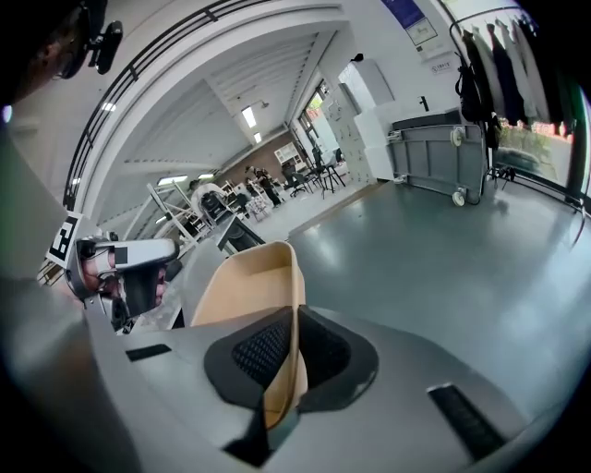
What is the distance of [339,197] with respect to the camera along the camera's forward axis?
272.9cm

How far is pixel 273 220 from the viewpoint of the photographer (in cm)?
379.7

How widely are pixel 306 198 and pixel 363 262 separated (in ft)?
10.39

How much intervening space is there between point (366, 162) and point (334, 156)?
115.3 cm

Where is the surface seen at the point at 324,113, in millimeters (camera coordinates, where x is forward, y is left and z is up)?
(2058, -517, 2352)

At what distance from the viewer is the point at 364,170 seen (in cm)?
221.5

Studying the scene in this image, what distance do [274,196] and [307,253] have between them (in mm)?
3934

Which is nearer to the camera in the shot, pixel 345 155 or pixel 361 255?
pixel 361 255

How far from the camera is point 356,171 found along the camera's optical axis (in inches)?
96.59

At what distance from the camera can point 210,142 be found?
3.02m

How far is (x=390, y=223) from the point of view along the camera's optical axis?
3.619 feet

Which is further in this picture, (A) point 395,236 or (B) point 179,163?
(B) point 179,163

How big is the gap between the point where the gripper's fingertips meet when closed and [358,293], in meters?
0.85

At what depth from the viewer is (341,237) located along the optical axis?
1320 millimetres

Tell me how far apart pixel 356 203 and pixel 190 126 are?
3.33 metres

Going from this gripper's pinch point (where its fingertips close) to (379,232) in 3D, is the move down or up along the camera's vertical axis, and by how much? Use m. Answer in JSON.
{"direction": "up", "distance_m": 0.111}

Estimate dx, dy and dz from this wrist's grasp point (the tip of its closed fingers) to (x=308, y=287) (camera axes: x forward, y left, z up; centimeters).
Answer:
(95.1, -10.1, -32.8)

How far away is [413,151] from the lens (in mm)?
1099

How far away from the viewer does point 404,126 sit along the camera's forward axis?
100.3 centimetres

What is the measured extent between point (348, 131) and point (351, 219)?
5.426 feet

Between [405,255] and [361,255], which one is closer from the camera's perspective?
[405,255]

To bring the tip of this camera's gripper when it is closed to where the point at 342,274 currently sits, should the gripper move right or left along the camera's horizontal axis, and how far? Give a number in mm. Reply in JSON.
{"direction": "right", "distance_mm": 342}

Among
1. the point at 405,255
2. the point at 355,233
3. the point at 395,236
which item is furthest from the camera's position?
the point at 355,233

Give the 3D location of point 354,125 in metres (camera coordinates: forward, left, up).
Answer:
(1.688, -0.871, 1.735)

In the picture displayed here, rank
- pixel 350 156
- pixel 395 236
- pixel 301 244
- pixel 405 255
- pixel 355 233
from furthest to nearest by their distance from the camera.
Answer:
pixel 350 156, pixel 301 244, pixel 355 233, pixel 395 236, pixel 405 255

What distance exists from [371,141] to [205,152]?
14.481ft

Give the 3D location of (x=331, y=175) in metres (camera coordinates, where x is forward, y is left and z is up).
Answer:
(2.984, -0.783, 1.468)
